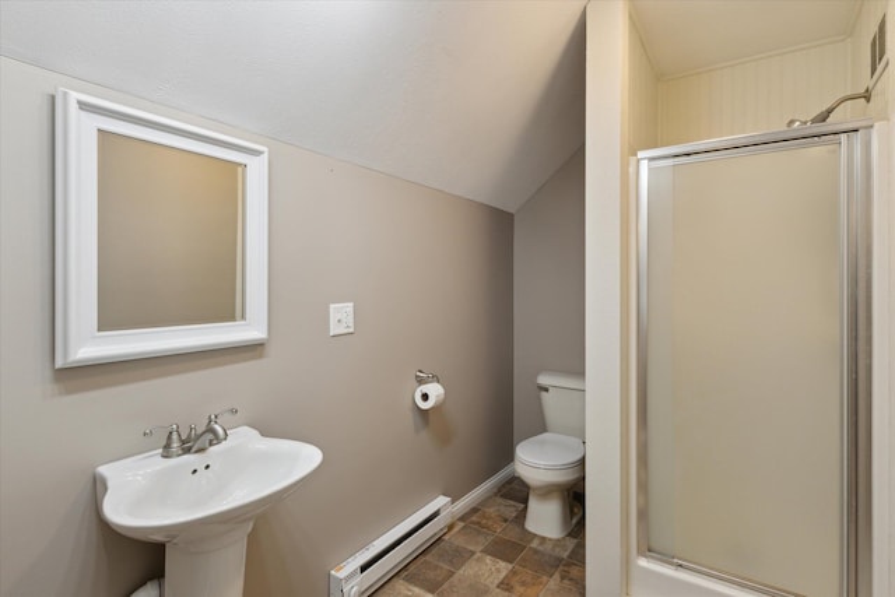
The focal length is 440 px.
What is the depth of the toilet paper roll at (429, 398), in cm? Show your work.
Edges: (413, 396), (445, 396)
Actual size: about 15.6 cm
Size in pixels = 445 - 413 = 32 px
Distance from the camera = focal length * actual size / size in pixels = 440 * 15.6 / 32 = 214.5 cm
